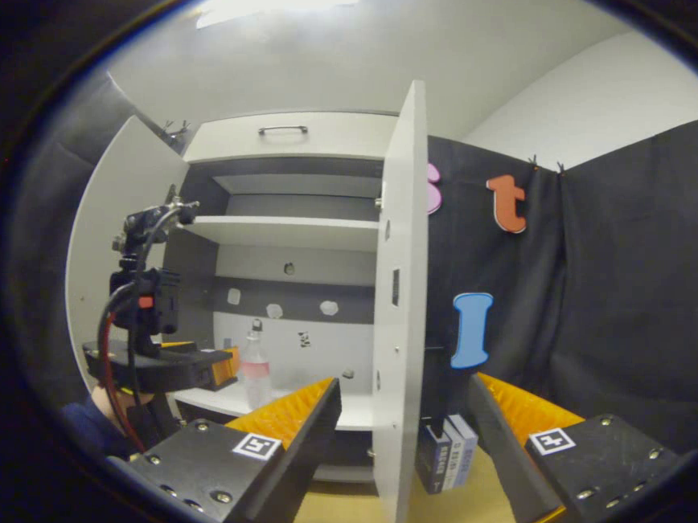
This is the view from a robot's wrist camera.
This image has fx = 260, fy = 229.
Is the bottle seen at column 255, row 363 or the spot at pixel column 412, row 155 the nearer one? The spot at pixel column 412, row 155
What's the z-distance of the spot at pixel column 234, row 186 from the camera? 0.685 meters
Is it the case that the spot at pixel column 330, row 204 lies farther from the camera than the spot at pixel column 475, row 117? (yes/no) No
